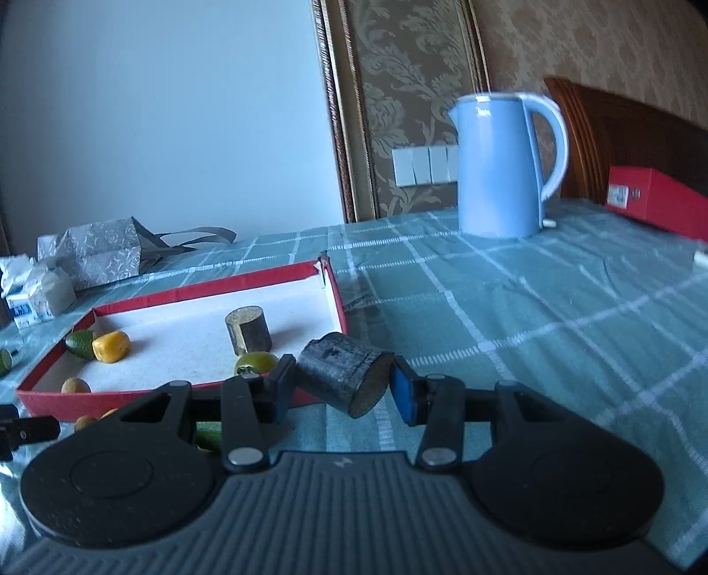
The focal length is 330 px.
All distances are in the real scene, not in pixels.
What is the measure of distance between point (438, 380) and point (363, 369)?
0.036 metres

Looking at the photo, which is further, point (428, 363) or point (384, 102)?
point (384, 102)

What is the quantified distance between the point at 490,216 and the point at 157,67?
2.901 feet

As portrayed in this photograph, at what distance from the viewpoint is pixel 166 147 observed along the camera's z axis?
2.393 feet

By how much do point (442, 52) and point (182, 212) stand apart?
2.577 feet

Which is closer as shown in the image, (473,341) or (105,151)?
(473,341)

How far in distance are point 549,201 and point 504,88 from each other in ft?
1.152

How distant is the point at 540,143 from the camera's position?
2.410 ft

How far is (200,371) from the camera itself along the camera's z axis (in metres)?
0.259

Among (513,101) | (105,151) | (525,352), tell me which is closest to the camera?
(525,352)

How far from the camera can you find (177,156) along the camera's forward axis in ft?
2.428

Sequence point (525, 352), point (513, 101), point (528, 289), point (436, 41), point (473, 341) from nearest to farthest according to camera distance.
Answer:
point (525, 352)
point (473, 341)
point (528, 289)
point (513, 101)
point (436, 41)

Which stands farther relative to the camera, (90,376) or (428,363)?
(90,376)

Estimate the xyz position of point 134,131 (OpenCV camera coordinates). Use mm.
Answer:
(-566, -410, 705)

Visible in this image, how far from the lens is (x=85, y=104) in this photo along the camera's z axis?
65.4cm

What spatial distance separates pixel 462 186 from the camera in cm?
51.9

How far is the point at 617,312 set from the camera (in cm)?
23.7

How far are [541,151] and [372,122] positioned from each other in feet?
1.583

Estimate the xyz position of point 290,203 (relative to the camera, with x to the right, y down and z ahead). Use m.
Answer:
(-0.127, -0.192, 0.796)

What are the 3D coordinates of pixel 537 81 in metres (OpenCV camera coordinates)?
(0.576, -0.589, 0.710)

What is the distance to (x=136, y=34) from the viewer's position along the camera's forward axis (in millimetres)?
594

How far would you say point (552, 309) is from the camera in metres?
0.267

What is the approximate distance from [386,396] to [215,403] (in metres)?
0.147
